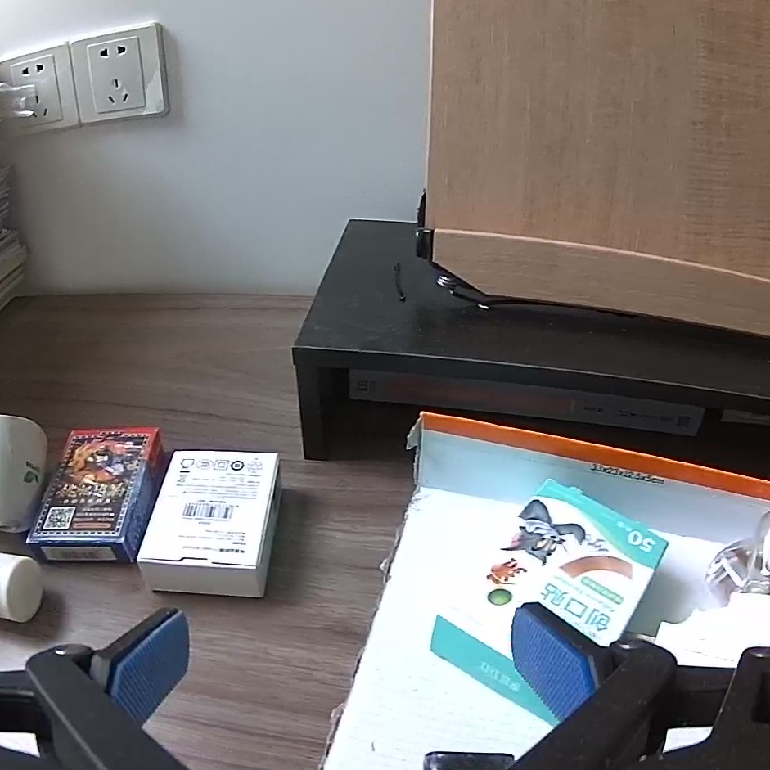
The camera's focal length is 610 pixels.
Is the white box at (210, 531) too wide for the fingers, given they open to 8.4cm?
No.
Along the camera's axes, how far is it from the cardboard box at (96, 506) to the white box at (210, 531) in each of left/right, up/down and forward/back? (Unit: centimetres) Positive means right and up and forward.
(6.8, -1.0, -2.2)
